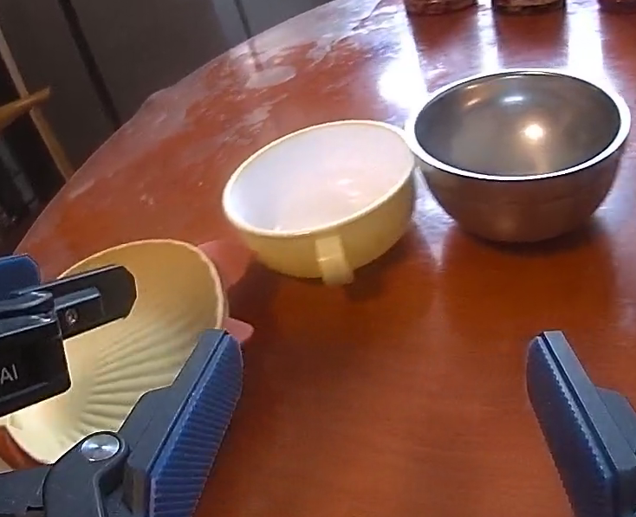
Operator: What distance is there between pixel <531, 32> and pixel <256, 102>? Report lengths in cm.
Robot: 30.2 cm
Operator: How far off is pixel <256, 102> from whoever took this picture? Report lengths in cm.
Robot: 53.4 cm
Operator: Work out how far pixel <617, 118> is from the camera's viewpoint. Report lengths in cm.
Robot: 23.8 cm
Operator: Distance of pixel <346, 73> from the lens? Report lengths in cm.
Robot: 52.8 cm
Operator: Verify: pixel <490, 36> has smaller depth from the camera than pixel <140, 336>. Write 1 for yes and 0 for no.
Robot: 0
